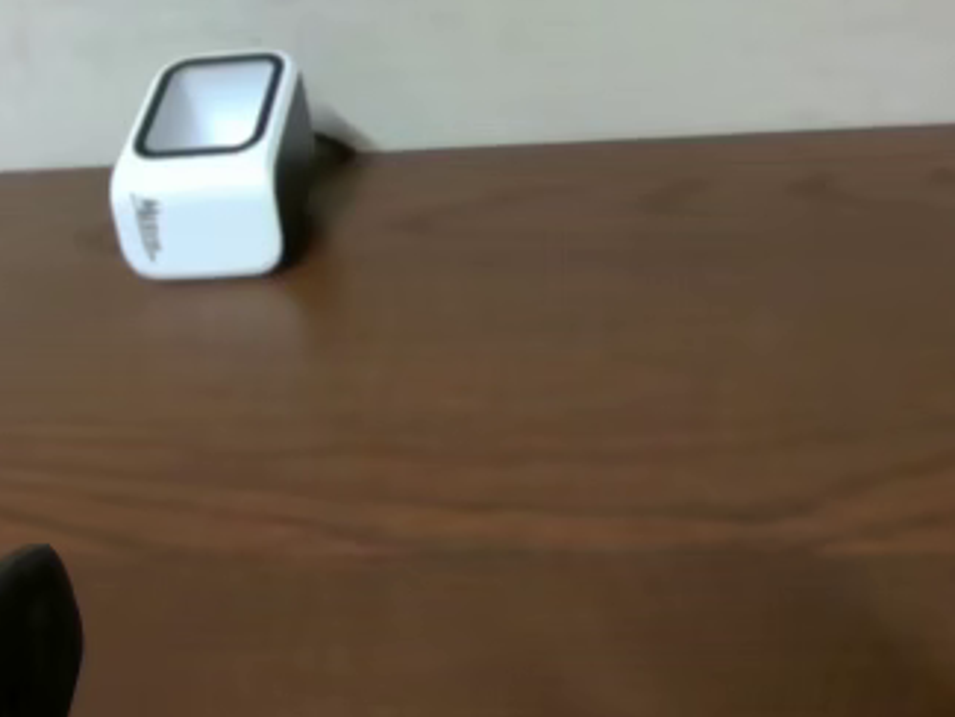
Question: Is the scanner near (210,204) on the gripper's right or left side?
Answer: left

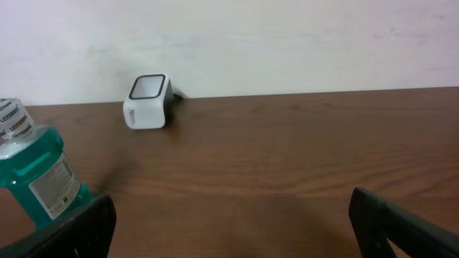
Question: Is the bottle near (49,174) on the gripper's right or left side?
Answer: left

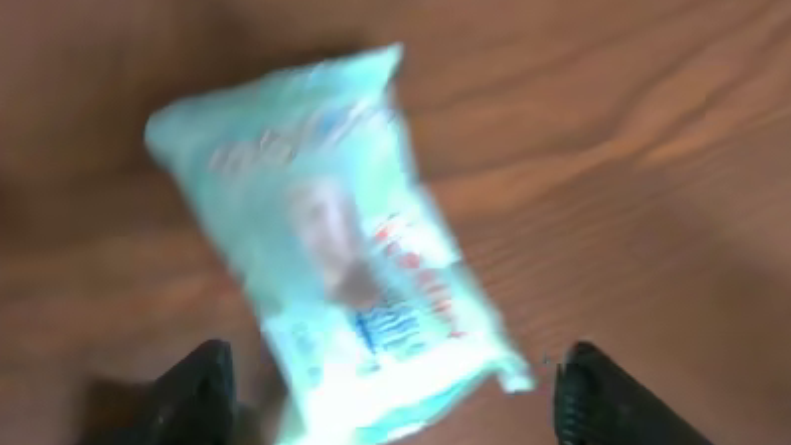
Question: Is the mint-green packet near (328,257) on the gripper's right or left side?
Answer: left

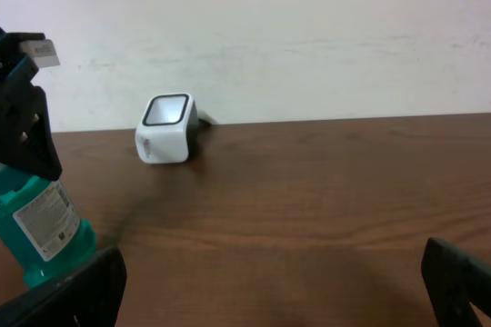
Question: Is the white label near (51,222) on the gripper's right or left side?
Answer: left

